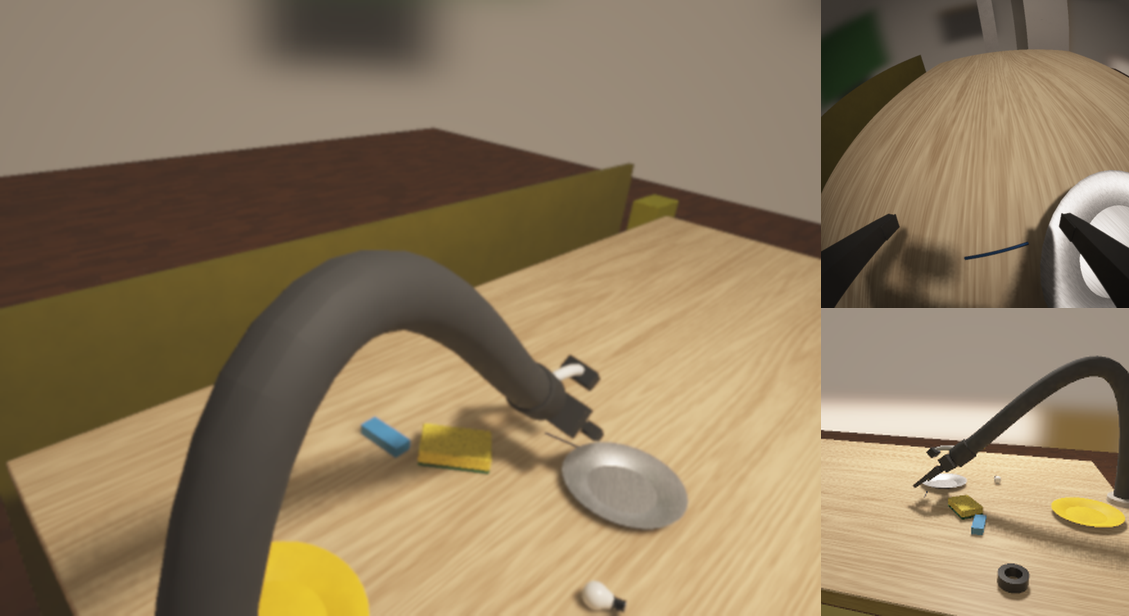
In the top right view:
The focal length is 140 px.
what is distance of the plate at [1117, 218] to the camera 75 mm
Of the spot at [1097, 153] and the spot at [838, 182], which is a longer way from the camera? the spot at [838, 182]
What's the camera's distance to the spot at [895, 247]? 113 mm
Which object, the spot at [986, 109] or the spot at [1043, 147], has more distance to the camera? the spot at [986, 109]
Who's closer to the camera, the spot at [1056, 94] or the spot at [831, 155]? the spot at [1056, 94]
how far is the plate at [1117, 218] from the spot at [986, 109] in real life 252 mm
